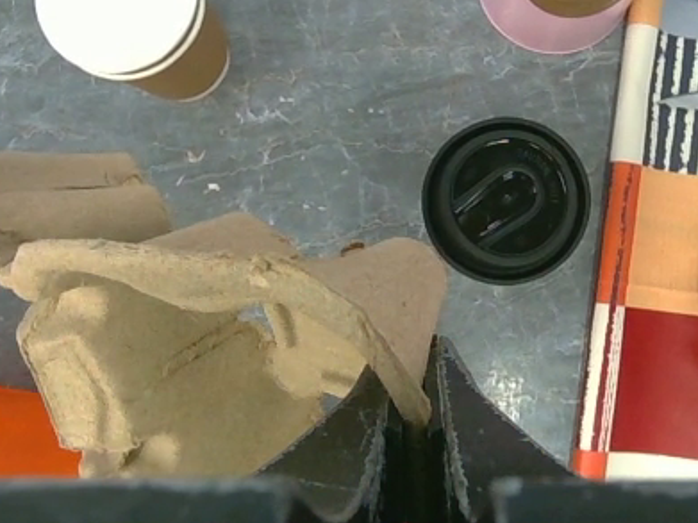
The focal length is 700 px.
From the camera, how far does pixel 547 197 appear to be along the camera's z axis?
35.1 cm

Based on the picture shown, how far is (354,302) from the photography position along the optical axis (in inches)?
4.53

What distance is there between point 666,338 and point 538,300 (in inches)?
3.37

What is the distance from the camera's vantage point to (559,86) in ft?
1.493

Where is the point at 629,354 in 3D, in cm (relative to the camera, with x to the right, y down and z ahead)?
(17.9, 5.9, 43.0)

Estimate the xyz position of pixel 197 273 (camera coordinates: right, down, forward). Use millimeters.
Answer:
(-25, 2, 120)

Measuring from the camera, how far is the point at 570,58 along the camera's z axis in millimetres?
455

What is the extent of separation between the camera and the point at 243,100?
1.585 feet

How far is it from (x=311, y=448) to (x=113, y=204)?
0.399 feet

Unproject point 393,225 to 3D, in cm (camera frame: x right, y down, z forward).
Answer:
(3.0, -2.4, 46.4)

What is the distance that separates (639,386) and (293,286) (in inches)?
14.88

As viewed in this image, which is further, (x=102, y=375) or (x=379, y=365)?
(x=102, y=375)

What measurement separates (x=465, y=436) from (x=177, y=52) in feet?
1.147

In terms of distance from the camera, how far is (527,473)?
0.076 m

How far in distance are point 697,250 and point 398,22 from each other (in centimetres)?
25.1

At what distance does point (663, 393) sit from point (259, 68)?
1.126 feet

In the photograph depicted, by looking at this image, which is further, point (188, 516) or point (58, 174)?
point (58, 174)

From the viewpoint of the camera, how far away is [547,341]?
446 millimetres

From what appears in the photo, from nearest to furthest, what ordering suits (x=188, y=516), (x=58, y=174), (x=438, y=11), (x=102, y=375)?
(x=188, y=516) → (x=102, y=375) → (x=58, y=174) → (x=438, y=11)

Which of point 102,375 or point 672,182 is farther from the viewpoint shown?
point 672,182

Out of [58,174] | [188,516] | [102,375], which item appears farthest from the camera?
[58,174]

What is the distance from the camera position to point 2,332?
495mm

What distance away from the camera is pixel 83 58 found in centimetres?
38.7
